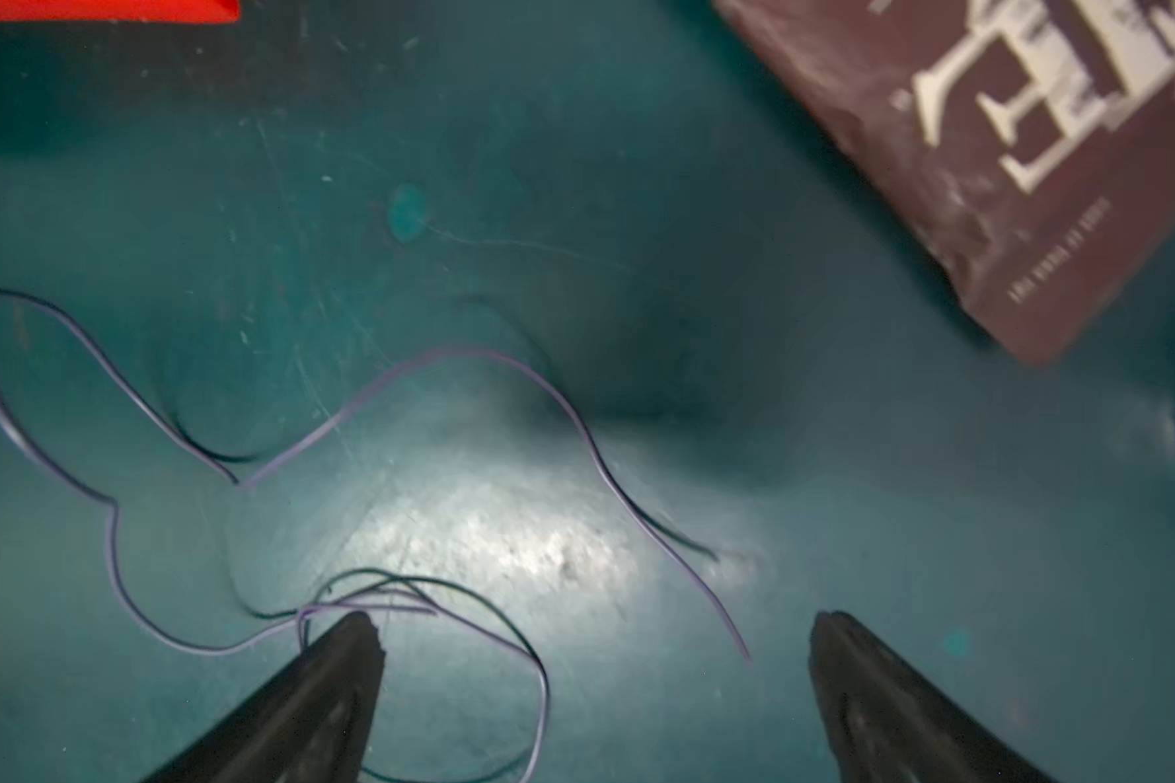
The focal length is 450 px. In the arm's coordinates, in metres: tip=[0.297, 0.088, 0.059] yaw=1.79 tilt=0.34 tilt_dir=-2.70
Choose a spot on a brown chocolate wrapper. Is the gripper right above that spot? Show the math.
Brown chocolate wrapper: pixel (1020, 117)
Going straight down, the gripper lands at: (603, 534)
Error right in the picture ≈ 0.098 m
Error up in the picture ≈ 0.108 m
Picture right, in the arm's axes = (cos(yaw), sin(yaw)) = (cos(1.79), sin(1.79)) = (-0.217, 0.976)
Picture up, in the arm's axes = (-sin(yaw), cos(yaw)) = (-0.976, -0.217)
Move = error right × picture right + error up × picture up = 0.098 × (-0.217, 0.976) + 0.108 × (-0.976, -0.217) = (-0.127, 0.072) m
Goal = tip + move = (0.297, 0.088) + (-0.127, 0.072) = (0.170, 0.160) m
Length of the move = √((-0.127)² + 0.072²) = 0.146 m
Lined up (within 0.02 m)? 0.146 ≥ 0.02, so no
